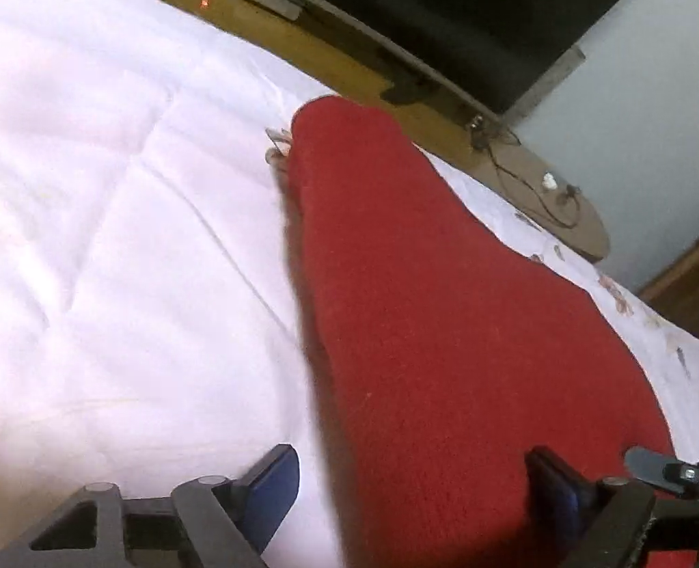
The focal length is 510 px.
> Looking at this photo, what's the depth of point <494, 163>?
~92.1 cm.
> Distance from camera: which is greater, point <83, 319> or point <382, 91>?
Point <382, 91>.
> camera to point <31, 95> distance pls
~17.6 cm.
> When you look at this photo, can you tell me which of the two, point <607, 290> or point <683, 288>, is positioned farther away from the camera that took it?
Point <683, 288>.
> What's the distance from my viewpoint to point <372, 29>?
~75.9 cm.
> How far is point <683, 288> from point <31, 95>?
~170.1 cm.
